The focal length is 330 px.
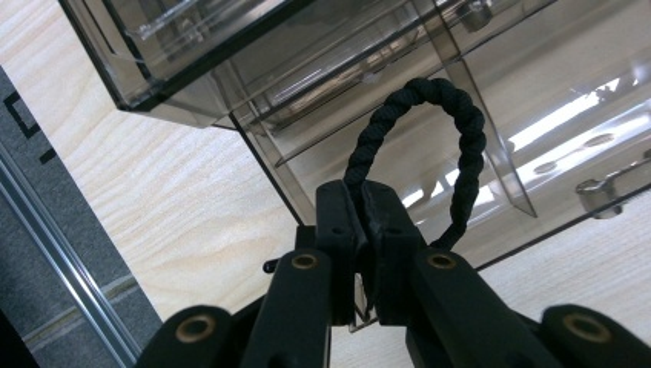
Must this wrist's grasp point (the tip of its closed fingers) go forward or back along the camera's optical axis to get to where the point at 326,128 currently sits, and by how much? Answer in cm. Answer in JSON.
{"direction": "forward", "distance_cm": 5.4}

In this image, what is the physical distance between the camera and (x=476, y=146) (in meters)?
0.101

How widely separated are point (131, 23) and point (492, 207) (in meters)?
0.160

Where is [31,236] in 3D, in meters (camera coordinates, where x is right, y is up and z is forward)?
(-0.812, -0.145, 0.912)

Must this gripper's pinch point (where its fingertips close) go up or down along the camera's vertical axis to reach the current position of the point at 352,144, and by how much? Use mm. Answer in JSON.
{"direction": "up", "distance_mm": 27}

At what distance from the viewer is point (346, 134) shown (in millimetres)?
167

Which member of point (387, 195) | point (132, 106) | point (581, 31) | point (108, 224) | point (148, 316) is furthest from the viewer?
point (148, 316)

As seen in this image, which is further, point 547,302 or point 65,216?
point 65,216

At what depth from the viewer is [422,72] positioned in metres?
0.161

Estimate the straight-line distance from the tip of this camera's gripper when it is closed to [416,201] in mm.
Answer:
63

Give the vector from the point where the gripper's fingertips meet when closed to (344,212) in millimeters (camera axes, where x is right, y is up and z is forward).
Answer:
(-4, 0, -24)

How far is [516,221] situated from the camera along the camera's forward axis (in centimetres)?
16.1

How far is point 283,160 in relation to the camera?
17.1 centimetres

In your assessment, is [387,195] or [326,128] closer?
[387,195]

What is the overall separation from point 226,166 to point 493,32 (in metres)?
0.146

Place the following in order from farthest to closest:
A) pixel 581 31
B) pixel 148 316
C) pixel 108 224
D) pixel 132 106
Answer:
pixel 148 316, pixel 108 224, pixel 581 31, pixel 132 106

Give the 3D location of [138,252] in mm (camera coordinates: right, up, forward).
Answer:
(-104, -38, 184)

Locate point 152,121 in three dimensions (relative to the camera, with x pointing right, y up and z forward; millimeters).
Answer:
(-92, 33, 177)

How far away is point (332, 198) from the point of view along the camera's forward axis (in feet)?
0.320

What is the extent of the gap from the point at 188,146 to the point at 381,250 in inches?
5.30

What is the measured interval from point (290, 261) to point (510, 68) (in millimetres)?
146

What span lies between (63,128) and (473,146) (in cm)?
20.6

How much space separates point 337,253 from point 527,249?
0.128 meters

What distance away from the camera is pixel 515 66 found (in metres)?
0.157

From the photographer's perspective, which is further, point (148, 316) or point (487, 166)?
point (148, 316)

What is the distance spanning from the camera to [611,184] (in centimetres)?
11.7

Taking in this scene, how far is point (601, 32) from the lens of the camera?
15.2 centimetres
